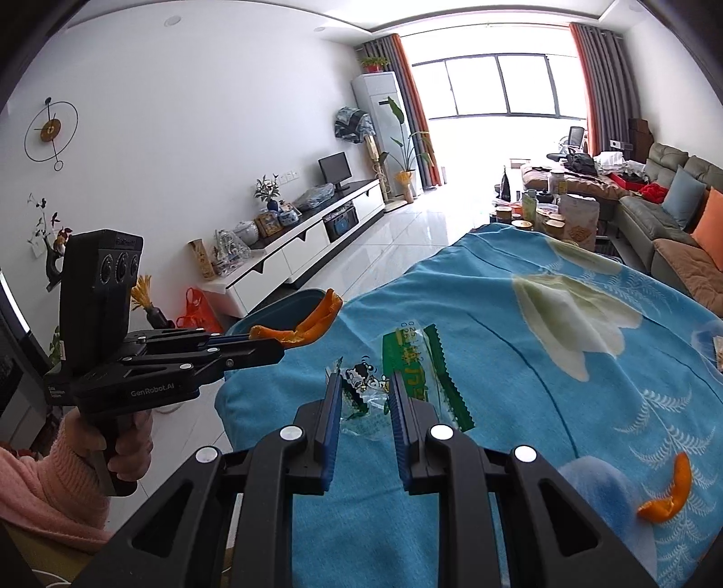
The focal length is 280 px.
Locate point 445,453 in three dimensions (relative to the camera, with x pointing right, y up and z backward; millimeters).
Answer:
(22, -38, -67)

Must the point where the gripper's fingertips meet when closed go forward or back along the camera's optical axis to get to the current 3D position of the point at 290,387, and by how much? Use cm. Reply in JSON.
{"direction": "forward", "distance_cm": 10.5}

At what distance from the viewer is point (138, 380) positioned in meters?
0.100

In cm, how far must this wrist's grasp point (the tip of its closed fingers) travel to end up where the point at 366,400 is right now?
0.5

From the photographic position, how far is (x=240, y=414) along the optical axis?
0.724 feet

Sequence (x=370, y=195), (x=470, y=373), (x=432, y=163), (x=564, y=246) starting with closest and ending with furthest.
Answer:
(x=470, y=373) → (x=564, y=246) → (x=370, y=195) → (x=432, y=163)

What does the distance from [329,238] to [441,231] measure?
938 millimetres

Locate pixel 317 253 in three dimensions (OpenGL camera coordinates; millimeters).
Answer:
(-361, 464, -2083)

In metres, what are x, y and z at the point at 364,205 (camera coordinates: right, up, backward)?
(0.000, 1.044, -2.529)

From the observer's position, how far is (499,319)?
0.793 ft

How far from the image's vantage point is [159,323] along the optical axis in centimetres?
122.9

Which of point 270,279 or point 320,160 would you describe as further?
point 320,160

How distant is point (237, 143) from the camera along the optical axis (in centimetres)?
164.3

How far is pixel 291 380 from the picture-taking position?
9.47 inches

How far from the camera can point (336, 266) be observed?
83.55 inches

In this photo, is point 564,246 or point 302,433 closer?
point 302,433

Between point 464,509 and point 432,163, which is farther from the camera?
point 432,163

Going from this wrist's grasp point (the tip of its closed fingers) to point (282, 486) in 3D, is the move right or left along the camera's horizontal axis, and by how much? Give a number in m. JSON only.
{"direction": "left", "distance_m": 0.021}

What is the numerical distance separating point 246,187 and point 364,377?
2.135 meters

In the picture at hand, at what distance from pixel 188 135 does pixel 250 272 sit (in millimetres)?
1109

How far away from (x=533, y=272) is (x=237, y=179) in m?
2.061

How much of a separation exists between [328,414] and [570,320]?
23.1 centimetres

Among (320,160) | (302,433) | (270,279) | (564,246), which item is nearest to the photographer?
(302,433)

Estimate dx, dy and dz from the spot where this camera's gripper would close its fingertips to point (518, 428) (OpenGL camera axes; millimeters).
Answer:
(103, -41, -27)

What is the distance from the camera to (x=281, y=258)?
1803mm

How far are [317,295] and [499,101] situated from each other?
4924 mm

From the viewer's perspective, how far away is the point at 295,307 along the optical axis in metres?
0.477
